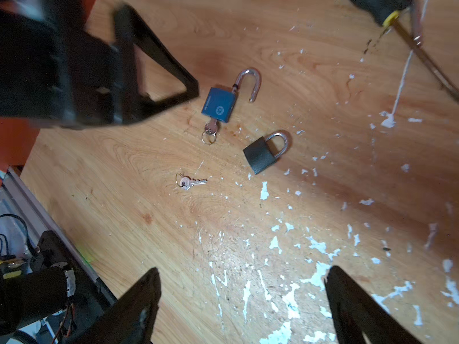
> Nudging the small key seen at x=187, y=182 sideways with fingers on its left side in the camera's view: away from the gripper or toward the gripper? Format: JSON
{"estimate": "toward the gripper"}
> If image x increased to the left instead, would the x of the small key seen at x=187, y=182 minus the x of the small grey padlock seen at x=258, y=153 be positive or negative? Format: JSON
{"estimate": "positive"}
